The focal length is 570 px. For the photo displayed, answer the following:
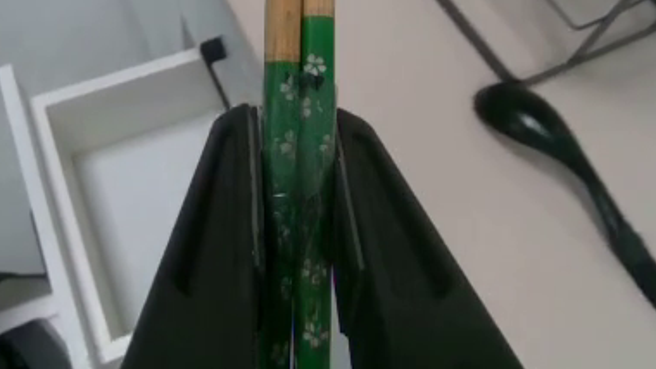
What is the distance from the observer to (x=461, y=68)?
1.413 ft

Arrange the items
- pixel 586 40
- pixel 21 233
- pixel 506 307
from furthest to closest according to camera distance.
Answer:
pixel 21 233 > pixel 586 40 > pixel 506 307

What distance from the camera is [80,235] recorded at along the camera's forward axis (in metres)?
0.60

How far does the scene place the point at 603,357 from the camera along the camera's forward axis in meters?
0.37

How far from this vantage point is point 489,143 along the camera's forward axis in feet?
1.34

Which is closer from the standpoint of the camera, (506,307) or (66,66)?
(506,307)

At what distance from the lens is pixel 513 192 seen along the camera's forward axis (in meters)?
0.40

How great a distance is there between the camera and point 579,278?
38.5 cm

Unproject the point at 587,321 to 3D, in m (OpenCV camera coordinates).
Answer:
(0.155, 0.082, 0.375)

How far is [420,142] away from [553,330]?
0.14 m

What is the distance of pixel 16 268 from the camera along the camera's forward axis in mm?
1020

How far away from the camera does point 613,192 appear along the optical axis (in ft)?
1.38

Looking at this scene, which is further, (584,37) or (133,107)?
(133,107)

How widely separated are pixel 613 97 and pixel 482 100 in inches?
4.62

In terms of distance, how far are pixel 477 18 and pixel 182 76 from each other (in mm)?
405

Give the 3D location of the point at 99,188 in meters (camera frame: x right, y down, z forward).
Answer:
(-0.315, 0.007, 0.742)

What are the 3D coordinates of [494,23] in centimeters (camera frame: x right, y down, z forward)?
(12.9, -12.8, 45.8)

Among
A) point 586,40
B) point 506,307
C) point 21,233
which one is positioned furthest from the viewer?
point 21,233

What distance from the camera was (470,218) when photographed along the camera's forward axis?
0.38 m

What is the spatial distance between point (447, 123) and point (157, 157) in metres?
0.49

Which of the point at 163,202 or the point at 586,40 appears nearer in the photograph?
the point at 586,40

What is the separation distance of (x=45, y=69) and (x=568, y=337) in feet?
3.81

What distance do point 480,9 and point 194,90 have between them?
0.43 meters
